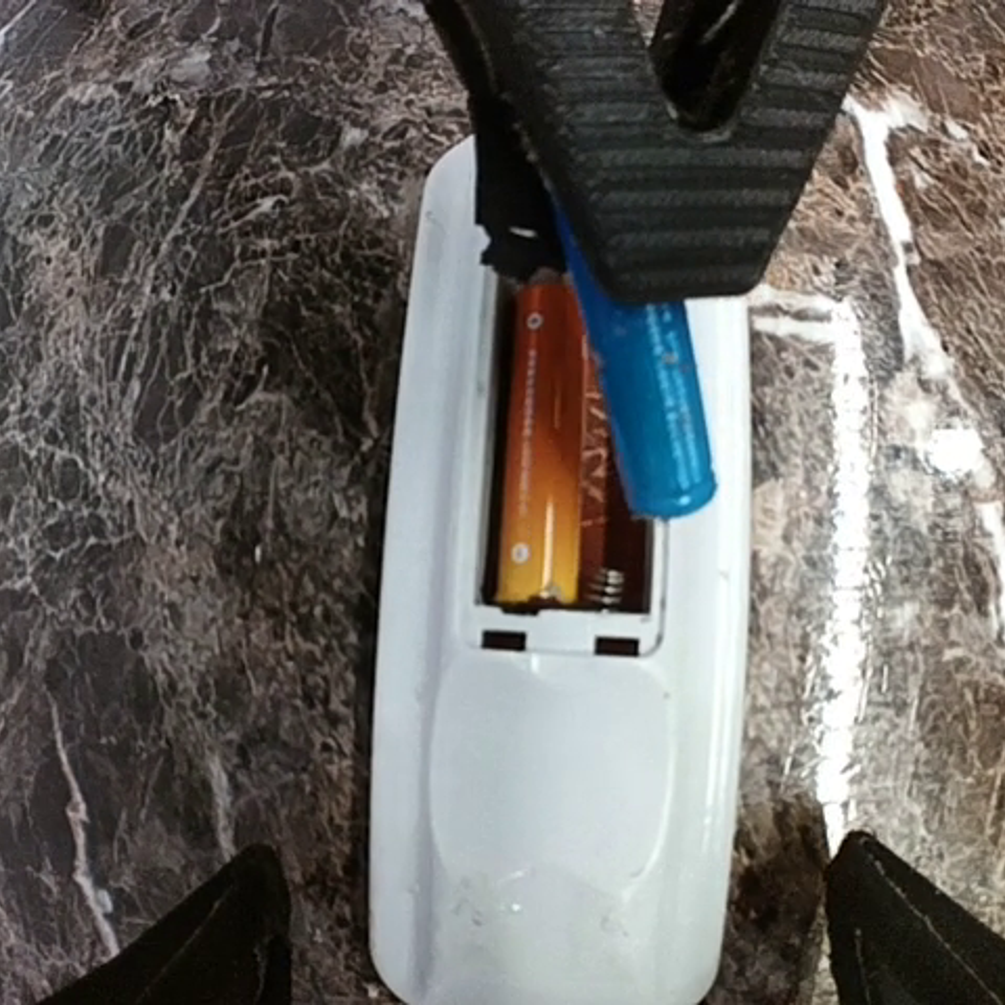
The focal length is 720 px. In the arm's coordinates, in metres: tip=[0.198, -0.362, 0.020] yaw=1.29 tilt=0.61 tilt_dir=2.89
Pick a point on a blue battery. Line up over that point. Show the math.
Blue battery: at (637, 340)
Where the gripper would land: (560, 885)
Offset right in the image: about 0.009 m
Offset up in the image: about 0.062 m
Image right, in the arm's axes = (cos(yaw), sin(yaw)) = (cos(1.29), sin(1.29)) = (0.277, 0.961)
Image up, in the arm's axes = (-sin(yaw), cos(yaw)) = (-0.961, 0.277)
Move = offset right * image right + offset up * image up = 0.009 * (0.277, 0.961) + 0.062 * (-0.961, 0.277) = (-0.057, 0.026) m
Target = tip + move = (0.198, -0.362) + (-0.057, 0.026) = (0.141, -0.336) m
Length of the move = sqrt((-0.057)^2 + 0.026^2) = 0.063 m
Already lined up (within 0.02 m)? 0.063 >= 0.02, so no
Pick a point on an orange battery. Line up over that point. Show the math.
Orange battery: at (545, 419)
Where the gripper would land: (560, 885)
Offset right in the image: about -0.001 m
Offset up in the image: about 0.063 m
Image right, in the arm's axes = (cos(yaw), sin(yaw)) = (cos(1.29), sin(1.29)) = (0.277, 0.961)
Image up, in the arm's axes = (-sin(yaw), cos(yaw)) = (-0.961, 0.277)
Move = offset right * image right + offset up * image up = -0.001 * (0.277, 0.961) + 0.063 * (-0.961, 0.277) = (-0.061, 0.016) m
Target = tip + move = (0.198, -0.362) + (-0.061, 0.016) = (0.137, -0.346) m
Length of the move = sqrt((-0.061)^2 + 0.016^2) = 0.063 m
Already lined up (within 0.02 m)? 0.063 >= 0.02, so no
